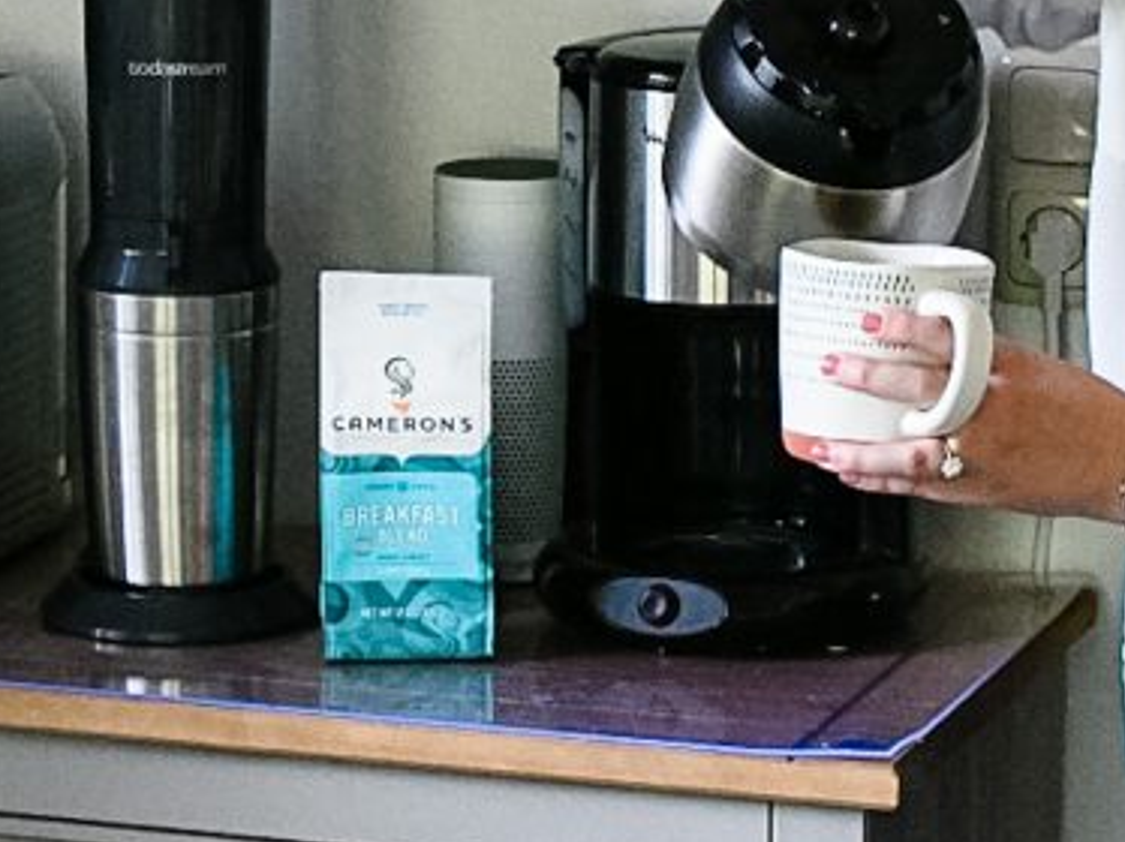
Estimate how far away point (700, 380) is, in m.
2.324
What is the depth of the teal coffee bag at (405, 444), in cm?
227.1
